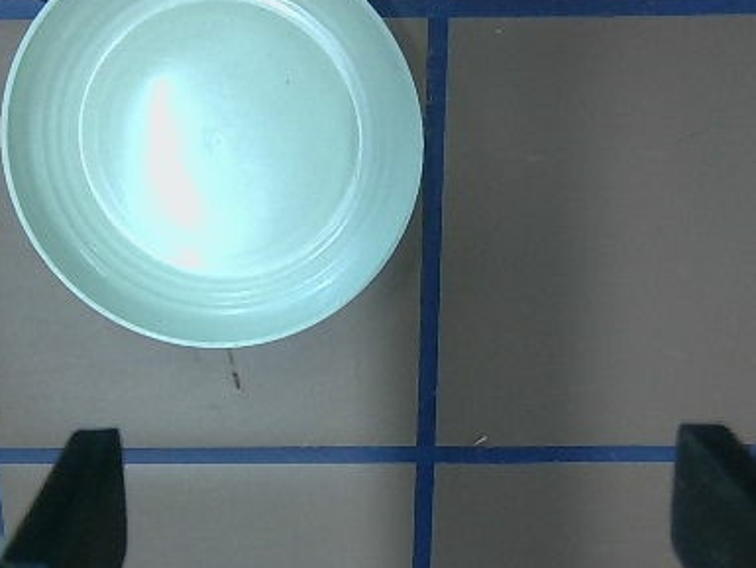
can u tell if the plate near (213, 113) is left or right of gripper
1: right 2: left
2
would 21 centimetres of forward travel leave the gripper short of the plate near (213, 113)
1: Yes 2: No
1
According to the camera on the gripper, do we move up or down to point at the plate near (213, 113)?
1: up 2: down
1
